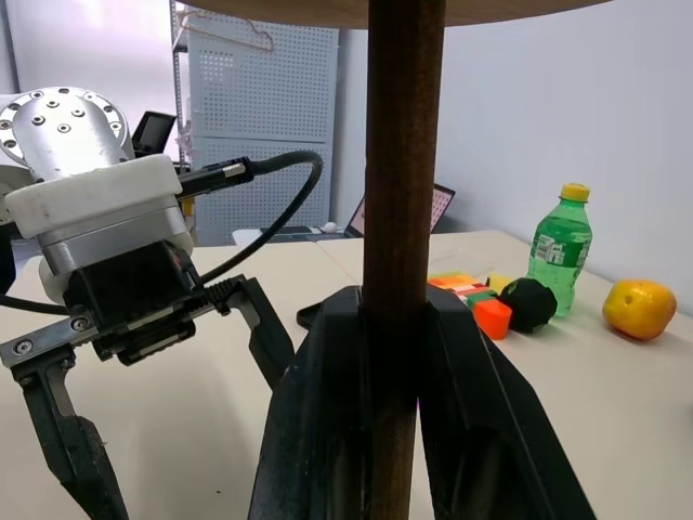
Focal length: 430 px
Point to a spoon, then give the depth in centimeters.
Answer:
There isn't a spoon in this view.
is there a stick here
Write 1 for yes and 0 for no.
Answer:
1
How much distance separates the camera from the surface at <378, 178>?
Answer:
7.4 cm
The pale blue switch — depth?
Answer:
I don't see any pale blue switch in this image.
